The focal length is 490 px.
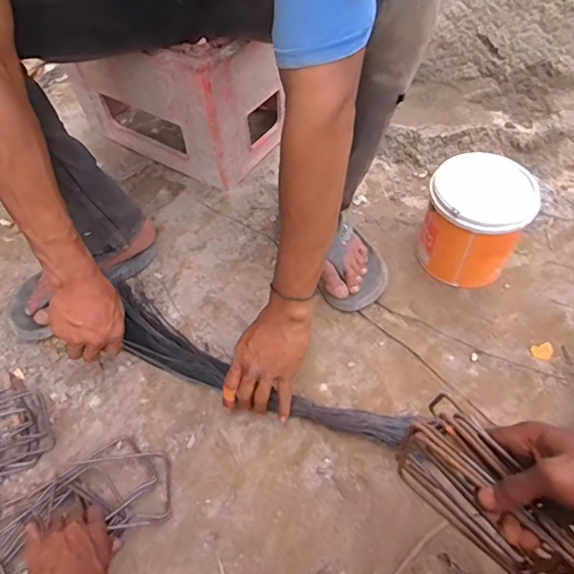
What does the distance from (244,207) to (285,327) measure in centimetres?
42.2

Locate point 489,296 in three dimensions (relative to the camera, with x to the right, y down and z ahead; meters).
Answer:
(0.347, 0.015, 0.861)

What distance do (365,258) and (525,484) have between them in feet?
1.792

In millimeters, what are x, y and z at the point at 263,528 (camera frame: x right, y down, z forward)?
(-30, 313, 660)

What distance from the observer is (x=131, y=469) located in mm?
703

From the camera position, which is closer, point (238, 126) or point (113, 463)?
point (113, 463)

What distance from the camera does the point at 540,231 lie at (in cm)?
96.3

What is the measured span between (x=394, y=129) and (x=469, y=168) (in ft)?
1.097

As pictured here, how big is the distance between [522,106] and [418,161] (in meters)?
0.277

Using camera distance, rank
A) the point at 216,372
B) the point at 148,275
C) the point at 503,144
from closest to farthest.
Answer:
the point at 216,372 → the point at 148,275 → the point at 503,144

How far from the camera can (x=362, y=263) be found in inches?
34.39

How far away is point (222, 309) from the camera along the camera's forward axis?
86.0 centimetres

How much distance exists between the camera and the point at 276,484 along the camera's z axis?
2.250 ft

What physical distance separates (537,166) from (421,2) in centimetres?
66.5

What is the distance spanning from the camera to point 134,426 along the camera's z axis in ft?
2.436

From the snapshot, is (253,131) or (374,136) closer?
(374,136)

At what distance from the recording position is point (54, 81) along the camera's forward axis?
4.482 feet

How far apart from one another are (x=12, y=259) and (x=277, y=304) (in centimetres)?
62.4

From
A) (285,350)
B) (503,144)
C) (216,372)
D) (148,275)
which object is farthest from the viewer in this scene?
(503,144)

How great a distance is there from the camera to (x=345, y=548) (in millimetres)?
643

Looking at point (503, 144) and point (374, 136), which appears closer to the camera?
point (374, 136)

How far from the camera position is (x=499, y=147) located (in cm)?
104.4

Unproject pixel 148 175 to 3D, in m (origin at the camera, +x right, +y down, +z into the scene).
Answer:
(-0.308, -0.248, 1.083)
